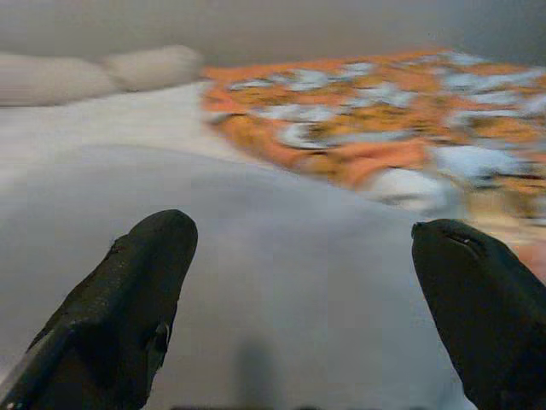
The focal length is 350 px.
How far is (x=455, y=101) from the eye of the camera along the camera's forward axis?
2.586 ft

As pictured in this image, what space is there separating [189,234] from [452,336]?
73 millimetres

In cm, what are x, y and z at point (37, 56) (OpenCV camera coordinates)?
(-66.6, -41.7, 95.8)

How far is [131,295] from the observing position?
2.54 inches

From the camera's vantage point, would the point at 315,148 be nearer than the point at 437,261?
No

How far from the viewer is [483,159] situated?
19.07 inches

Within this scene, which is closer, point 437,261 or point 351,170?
point 437,261

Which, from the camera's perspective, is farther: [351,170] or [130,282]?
[351,170]

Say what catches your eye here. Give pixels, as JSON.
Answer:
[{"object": "grey cloth", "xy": [281, 282]}]

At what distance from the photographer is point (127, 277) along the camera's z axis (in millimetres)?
66

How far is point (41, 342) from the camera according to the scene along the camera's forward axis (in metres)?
0.06

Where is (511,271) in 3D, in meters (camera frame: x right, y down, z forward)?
(0.047, 0.013, 0.070)

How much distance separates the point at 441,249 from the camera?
8.9 centimetres

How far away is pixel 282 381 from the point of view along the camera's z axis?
14.6cm

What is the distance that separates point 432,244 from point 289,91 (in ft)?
2.65

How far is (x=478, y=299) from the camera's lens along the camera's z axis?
73mm

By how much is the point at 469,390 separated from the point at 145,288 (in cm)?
7.1

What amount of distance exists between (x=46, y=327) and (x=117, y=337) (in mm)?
12
